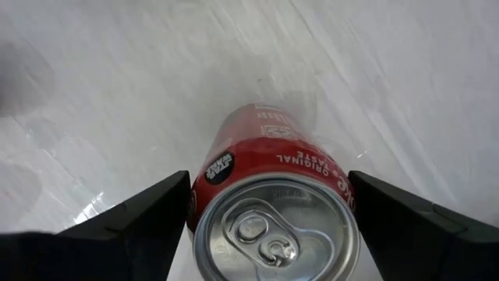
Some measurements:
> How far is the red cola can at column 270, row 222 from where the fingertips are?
2.6 centimetres
